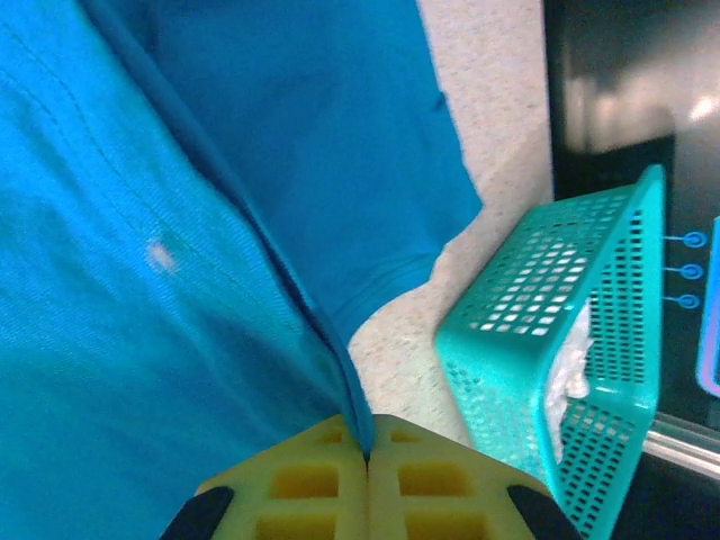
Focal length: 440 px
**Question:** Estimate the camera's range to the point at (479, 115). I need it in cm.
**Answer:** Close to 34.8 cm.

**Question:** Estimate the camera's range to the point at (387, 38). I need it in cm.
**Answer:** Close to 25.5 cm.

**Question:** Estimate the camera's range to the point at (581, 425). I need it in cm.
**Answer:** Close to 54.0 cm.

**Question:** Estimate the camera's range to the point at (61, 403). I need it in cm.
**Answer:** Close to 15.0 cm.

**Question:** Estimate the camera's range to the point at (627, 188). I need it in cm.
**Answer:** Close to 36.1 cm.

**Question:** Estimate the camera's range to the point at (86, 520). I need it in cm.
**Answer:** Close to 15.9 cm.

